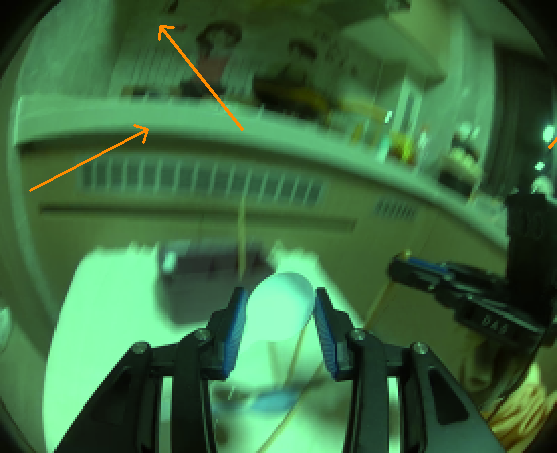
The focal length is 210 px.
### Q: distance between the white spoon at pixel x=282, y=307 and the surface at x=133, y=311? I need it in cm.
roughly 32.5 cm

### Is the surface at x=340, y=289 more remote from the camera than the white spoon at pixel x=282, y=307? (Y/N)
Y

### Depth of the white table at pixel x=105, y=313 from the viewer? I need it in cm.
roughly 25.8 cm

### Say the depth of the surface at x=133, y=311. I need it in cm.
roughly 29.2 cm

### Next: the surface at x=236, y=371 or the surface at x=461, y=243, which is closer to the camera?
the surface at x=236, y=371

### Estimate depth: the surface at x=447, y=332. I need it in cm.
roughly 60.1 cm

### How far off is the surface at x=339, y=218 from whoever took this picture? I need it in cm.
roughly 59.2 cm

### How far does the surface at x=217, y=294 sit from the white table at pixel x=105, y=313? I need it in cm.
roughly 21.8 cm

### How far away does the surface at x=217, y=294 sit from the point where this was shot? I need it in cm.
roughly 30.3 cm

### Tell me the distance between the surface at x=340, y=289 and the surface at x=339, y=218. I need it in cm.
roughly 32.0 cm

